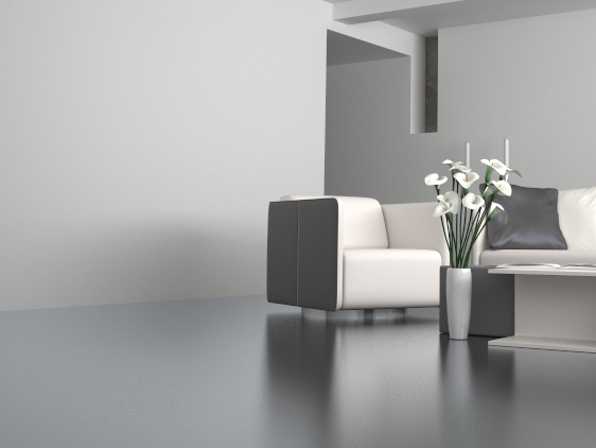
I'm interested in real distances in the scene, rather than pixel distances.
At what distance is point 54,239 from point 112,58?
125cm

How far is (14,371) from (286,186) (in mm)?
4636

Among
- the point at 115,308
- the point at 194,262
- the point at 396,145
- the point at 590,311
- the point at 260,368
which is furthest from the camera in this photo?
the point at 396,145

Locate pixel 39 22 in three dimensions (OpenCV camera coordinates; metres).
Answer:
(-1.57, -1.23, 5.78)

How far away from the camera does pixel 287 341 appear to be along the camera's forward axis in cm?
404

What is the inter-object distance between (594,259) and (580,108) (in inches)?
116

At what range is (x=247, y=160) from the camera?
286 inches

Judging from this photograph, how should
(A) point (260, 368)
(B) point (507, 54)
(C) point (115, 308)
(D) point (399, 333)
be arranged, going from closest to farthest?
(A) point (260, 368)
(D) point (399, 333)
(C) point (115, 308)
(B) point (507, 54)

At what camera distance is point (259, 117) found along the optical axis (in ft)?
24.2

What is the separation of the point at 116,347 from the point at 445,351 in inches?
51.0

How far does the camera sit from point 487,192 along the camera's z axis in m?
4.04

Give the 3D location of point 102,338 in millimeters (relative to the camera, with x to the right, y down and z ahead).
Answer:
(-834, 484, 4151)

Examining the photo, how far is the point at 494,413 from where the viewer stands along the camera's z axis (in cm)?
236

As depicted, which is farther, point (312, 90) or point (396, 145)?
point (396, 145)

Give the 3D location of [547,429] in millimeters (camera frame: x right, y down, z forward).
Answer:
(579, 475, 2159)

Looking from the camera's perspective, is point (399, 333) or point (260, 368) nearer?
point (260, 368)

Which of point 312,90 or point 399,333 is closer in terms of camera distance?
point 399,333

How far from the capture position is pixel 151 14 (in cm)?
647

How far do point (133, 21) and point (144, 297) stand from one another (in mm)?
1863

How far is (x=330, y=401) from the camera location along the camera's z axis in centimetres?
254

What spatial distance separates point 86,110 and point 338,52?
3.61m

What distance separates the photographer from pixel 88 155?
6.08 metres

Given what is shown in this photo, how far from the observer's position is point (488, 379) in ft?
9.63
